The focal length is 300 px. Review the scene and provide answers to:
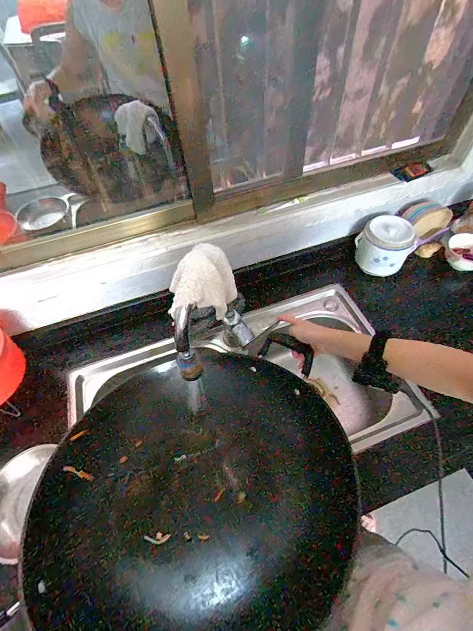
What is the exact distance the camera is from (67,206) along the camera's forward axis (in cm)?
109.9

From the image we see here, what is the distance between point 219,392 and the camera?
2.010 ft

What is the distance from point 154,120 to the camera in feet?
2.703

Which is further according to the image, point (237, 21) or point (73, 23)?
point (73, 23)

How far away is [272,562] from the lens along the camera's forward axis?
1.472 feet

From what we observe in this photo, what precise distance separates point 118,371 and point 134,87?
3.417 ft

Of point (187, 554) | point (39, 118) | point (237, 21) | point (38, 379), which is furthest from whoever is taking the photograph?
point (39, 118)

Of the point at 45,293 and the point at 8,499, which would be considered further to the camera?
the point at 45,293

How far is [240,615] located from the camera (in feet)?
1.299

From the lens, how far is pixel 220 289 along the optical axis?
46.5cm

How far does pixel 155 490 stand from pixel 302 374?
33.2 centimetres

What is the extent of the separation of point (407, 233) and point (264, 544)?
79.9 centimetres

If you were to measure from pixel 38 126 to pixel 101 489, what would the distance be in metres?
1.151

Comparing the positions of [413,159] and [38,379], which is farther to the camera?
[413,159]

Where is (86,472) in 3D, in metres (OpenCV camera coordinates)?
(-0.251, 0.262, 0.503)

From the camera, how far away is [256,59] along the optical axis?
0.655m

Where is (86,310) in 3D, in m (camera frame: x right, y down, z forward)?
(-0.365, -0.013, 0.735)

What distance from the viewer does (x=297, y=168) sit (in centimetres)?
74.7

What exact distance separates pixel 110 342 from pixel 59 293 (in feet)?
0.550

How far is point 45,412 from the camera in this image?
0.713m

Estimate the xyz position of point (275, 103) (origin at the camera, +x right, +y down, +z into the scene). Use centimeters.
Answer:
(9.0, -48.6, 69.0)

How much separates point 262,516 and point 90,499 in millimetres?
281

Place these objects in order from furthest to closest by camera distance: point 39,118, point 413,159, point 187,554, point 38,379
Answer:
point 39,118 → point 413,159 → point 38,379 → point 187,554
